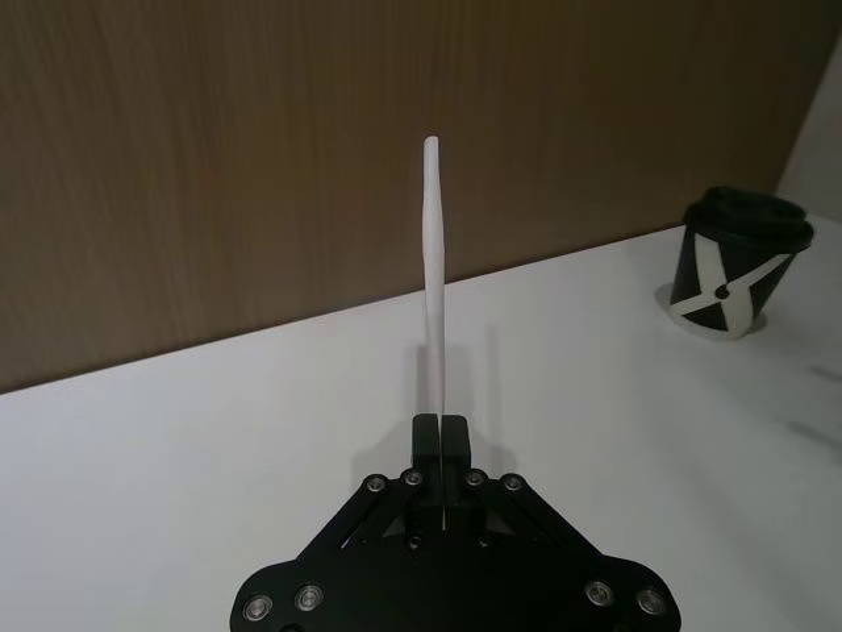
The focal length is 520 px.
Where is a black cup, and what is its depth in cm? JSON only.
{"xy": [743, 237], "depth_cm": 37.4}
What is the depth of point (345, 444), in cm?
31.2
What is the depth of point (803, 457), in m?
0.322
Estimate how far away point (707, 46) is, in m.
0.520
